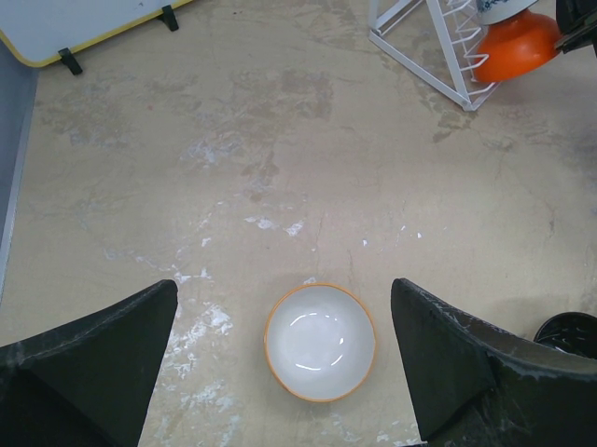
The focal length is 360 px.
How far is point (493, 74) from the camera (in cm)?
48.4
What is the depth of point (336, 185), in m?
0.467
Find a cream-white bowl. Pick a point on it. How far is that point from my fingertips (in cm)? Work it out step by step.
Where the fingertips would meet: at (283, 287), depth ≈ 14.8 cm
Cream-white bowl: at (320, 332), depth ≈ 39.4 cm
Forward = object depth − fingertip depth = 39.4 − 14.8 = 24.6 cm
Right of the fingertips ≈ 2.7 cm
Down from the fingertips ≈ 9.1 cm
Distance = √(forward² + right² + down²) = √(24.6² + 2.7² + 9.1²) = 26.4 cm
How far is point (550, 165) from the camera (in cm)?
50.8
